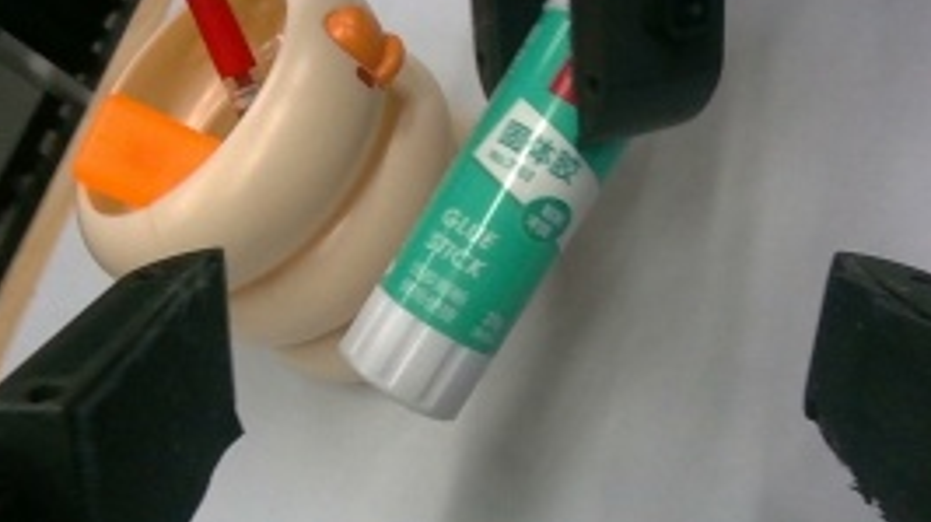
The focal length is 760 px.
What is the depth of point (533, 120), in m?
0.123
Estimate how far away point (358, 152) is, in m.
0.188
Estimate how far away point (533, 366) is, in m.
0.222
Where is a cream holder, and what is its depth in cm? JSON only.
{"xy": [306, 197], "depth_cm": 18.1}
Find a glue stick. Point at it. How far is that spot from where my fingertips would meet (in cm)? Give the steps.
Where the fingertips would meet: pixel (515, 317), depth ≈ 11.4 cm
Glue stick: pixel (519, 187), depth ≈ 12.4 cm
Forward = object depth − fingertip depth = 12.4 − 11.4 = 1.0 cm
Right of the fingertips ≈ 0.2 cm
Down from the fingertips ≈ -2.0 cm
Straight-line distance = √(forward² + right² + down²) = √(1.0² + 0.2² + (-2.0)²) = 2.2 cm
